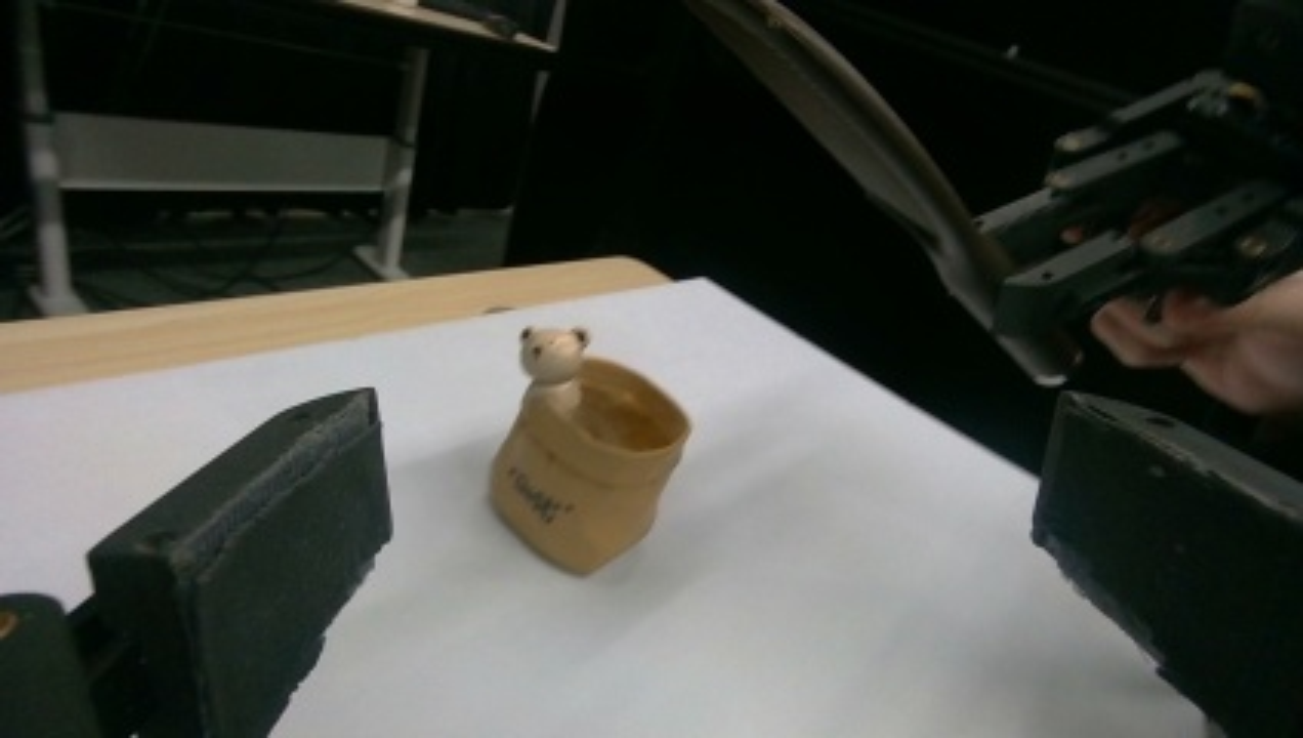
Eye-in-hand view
object width the small tan pouch at 585,462 (cm)	7
camera depth of the small tan pouch at 585,462 (cm)	28
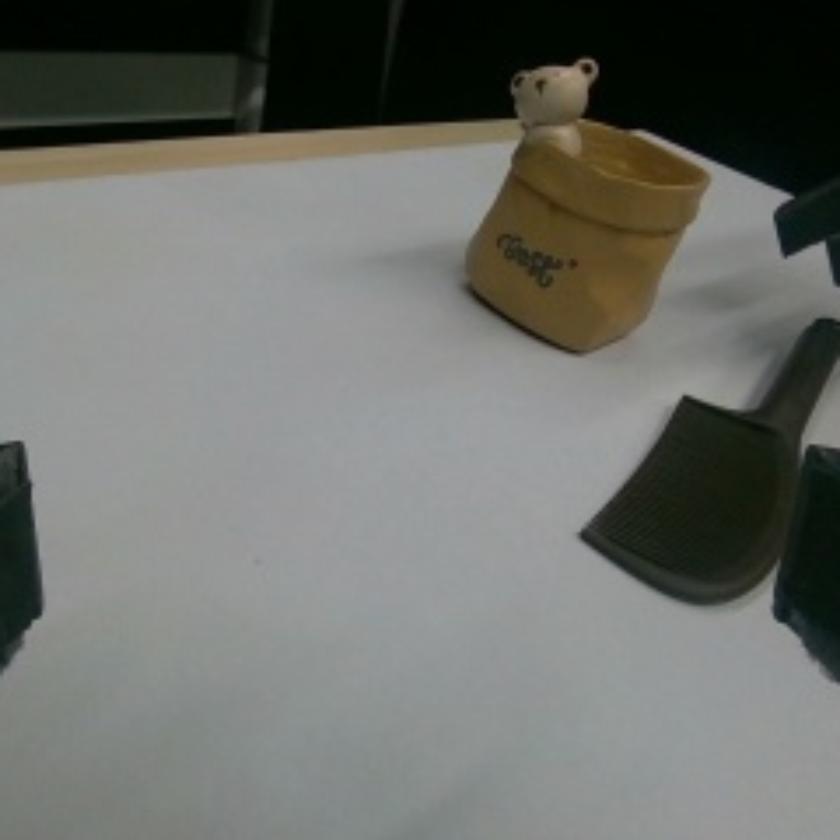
camera depth of the dark brown flat-headed brush at 691,523 (cm)	24
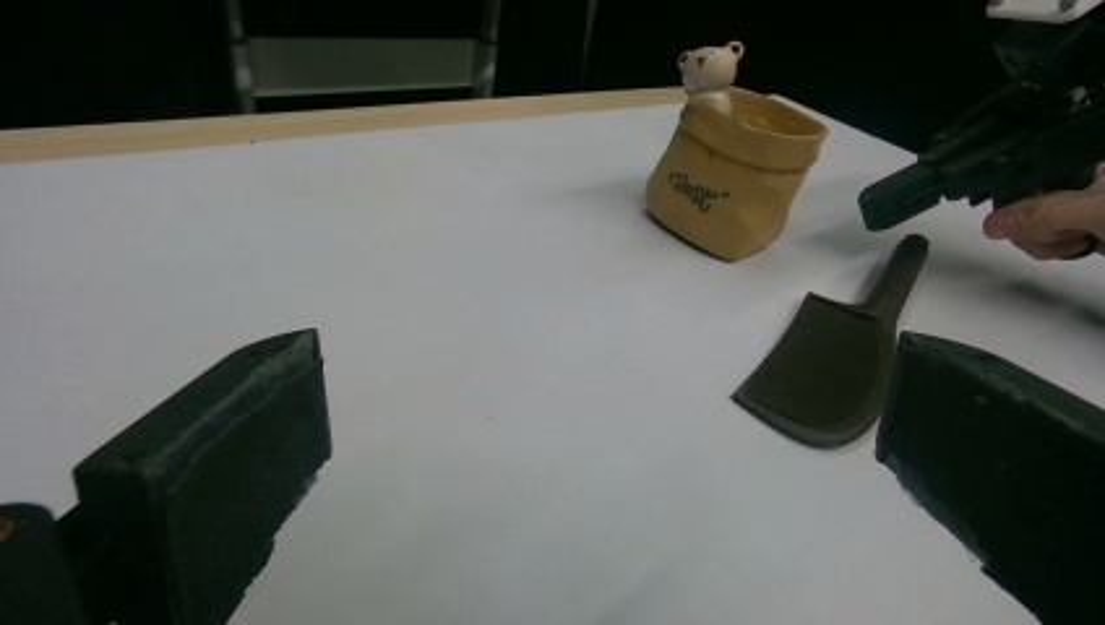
camera depth of the dark brown flat-headed brush at 811,391 (cm)	24
